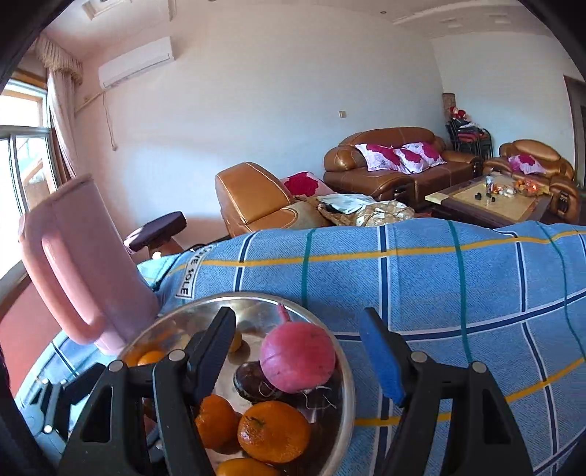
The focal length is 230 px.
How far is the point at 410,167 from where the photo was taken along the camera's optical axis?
6.404 feet

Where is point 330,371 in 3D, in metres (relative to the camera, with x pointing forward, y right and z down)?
(0.125, 0.022, 0.075)

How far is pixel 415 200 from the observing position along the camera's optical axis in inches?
71.91

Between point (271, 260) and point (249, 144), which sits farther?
point (249, 144)

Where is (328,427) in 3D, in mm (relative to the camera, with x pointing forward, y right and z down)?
(113, 21, 114)

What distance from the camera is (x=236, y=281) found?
247mm

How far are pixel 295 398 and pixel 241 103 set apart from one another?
7.905 feet

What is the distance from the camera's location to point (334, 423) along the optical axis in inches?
4.33

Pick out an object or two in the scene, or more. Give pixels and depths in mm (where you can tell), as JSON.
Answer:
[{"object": "round steel tray", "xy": [348, 395], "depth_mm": 116}, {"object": "blue checked cloth", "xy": [458, 293], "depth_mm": 165}, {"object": "tall pink kettle", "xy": [84, 278]}, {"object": "coffee table", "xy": [487, 201]}]

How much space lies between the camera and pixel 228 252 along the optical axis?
0.873ft

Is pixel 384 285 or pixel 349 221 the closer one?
pixel 384 285

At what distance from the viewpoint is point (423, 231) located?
0.201 metres

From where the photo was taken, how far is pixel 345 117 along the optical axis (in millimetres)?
2291

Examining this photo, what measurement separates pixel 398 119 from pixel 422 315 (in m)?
3.314

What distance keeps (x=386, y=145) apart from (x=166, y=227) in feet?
7.974

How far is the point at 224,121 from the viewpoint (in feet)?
6.146

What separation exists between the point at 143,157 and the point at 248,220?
162.5 cm

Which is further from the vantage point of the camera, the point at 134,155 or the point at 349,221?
the point at 134,155
